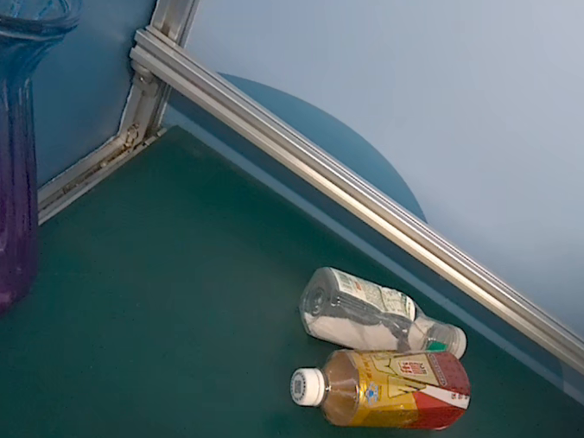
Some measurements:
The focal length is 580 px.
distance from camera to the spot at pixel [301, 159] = 26.5 inches
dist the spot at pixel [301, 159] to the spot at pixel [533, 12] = 10.8 inches
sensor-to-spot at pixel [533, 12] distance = 23.0 inches
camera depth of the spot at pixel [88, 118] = 24.1 inches
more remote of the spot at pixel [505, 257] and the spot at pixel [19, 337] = The spot at pixel [505, 257]
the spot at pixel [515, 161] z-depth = 25.5 inches
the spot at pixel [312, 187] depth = 28.3 inches
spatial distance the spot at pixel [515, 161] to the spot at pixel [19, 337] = 20.3 inches
